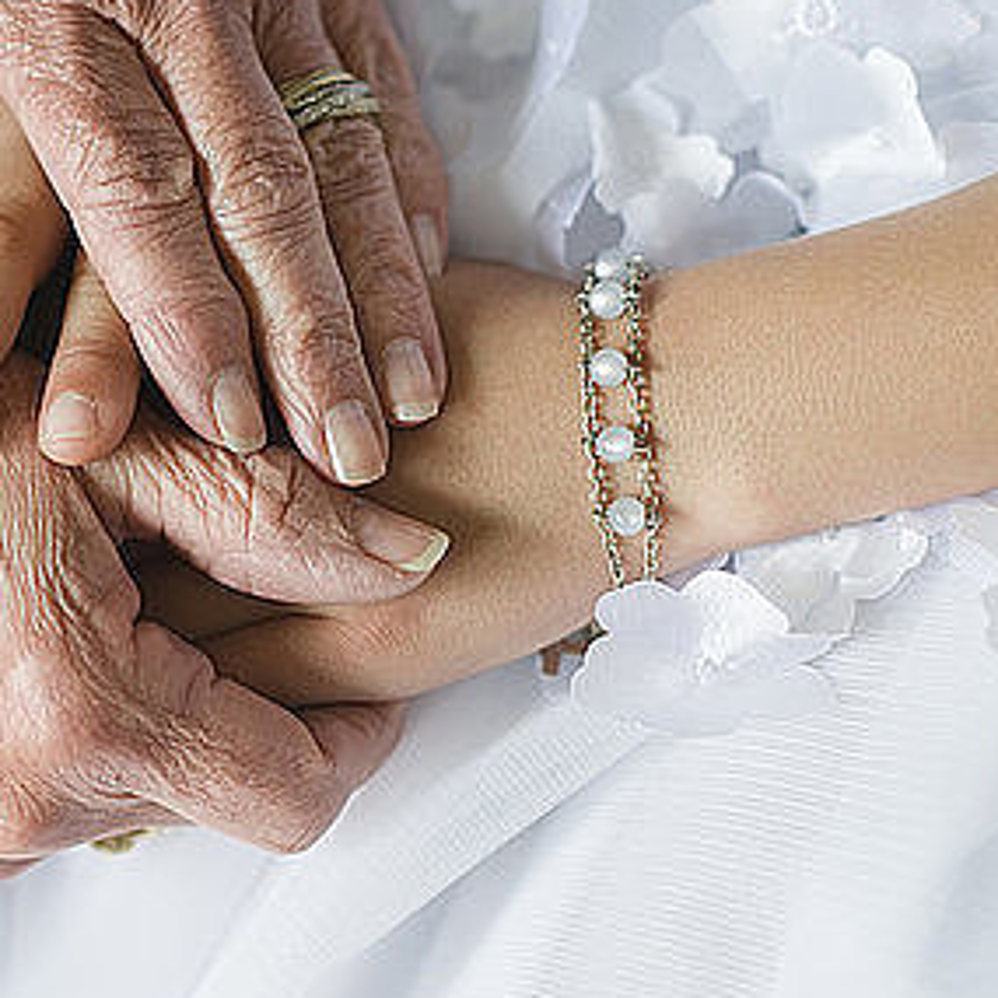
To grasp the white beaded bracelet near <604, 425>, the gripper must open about 0.009 m.
